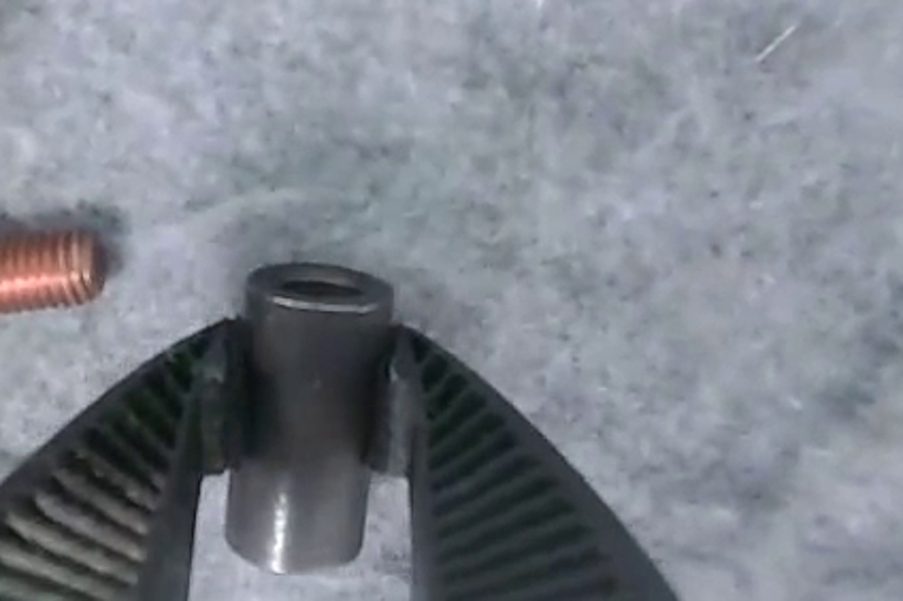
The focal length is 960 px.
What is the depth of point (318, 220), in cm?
12.5
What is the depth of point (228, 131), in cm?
12.2
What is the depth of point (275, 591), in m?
0.135
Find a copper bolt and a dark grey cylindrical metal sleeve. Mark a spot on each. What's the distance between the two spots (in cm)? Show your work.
Copper bolt: pixel (28, 269), depth: about 12.0 cm
Dark grey cylindrical metal sleeve: pixel (316, 318), depth: about 11.1 cm
Gap in the image plane: about 3.7 cm
Depth gap = 12.0 - 11.1 = 0.9 cm
Total distance = sqrt(gap in the image plane^2 + depth gap^2) = sqrt(3.7^2 + 0.9^2) = 3.8 cm
